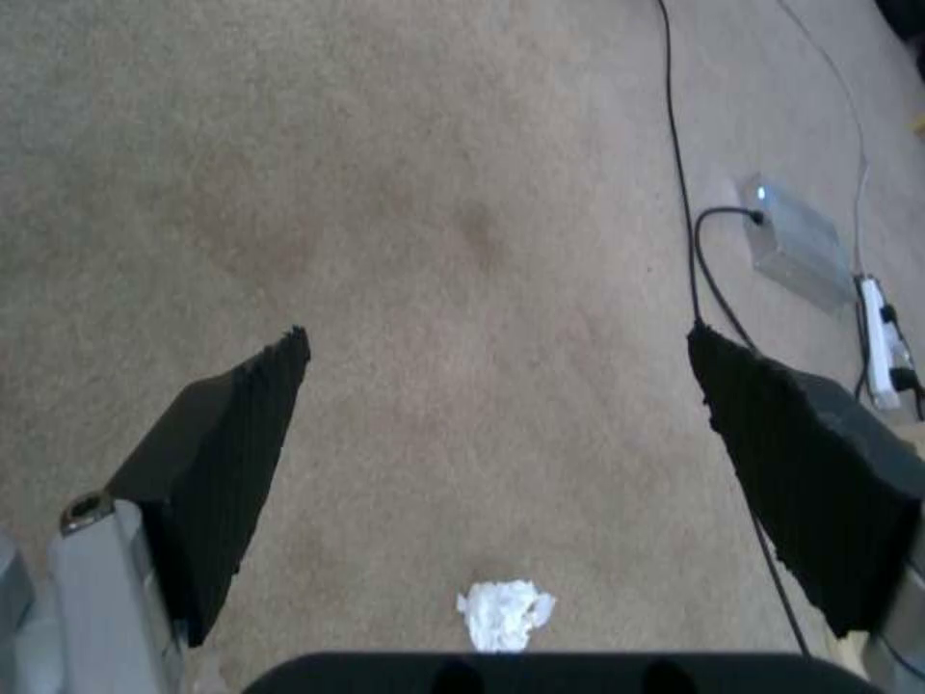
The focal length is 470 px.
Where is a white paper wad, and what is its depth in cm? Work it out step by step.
Position in the image: (506, 614)
Edge pixels: (462, 615), (550, 615)
Span in the image = 550 - 462 = 88 px
True span ~ 7.2 cm
Distance from the camera = focal length * true span / span in the image = 470 * 7.2 / 88 = 38.5 cm
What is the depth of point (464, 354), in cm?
46.6
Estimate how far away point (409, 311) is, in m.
0.449
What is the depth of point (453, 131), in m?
0.549
